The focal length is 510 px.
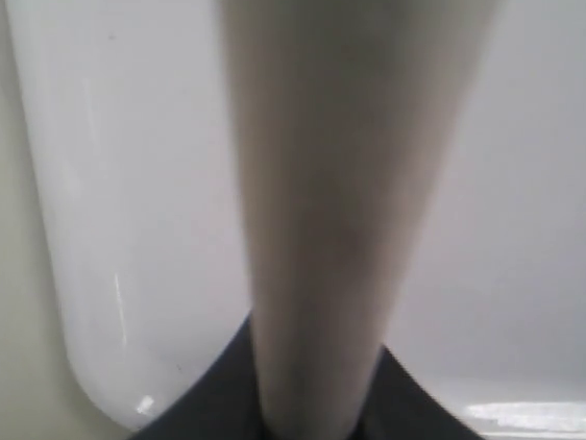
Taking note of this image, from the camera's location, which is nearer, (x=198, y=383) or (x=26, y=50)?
(x=198, y=383)

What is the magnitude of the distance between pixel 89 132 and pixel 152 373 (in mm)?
76

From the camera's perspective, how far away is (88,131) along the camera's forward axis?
0.14 m

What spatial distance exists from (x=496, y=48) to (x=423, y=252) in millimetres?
57

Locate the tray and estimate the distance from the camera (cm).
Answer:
[131,187], 14.5 cm

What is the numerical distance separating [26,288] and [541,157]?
0.15 m

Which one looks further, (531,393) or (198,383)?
(531,393)

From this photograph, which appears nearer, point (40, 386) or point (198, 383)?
point (198, 383)

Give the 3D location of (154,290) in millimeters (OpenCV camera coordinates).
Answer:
(-42, 21, 157)

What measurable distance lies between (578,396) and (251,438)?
13.0cm

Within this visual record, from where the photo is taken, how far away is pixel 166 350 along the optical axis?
0.537ft

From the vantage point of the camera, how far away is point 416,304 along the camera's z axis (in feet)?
0.50

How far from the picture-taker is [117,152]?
14.2cm

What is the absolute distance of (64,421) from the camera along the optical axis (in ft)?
0.58

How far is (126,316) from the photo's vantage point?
0.526ft

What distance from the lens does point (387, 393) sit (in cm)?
8.0

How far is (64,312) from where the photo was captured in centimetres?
15.4

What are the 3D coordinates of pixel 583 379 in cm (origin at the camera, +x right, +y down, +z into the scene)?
(8.8, 4.8, 15.6)
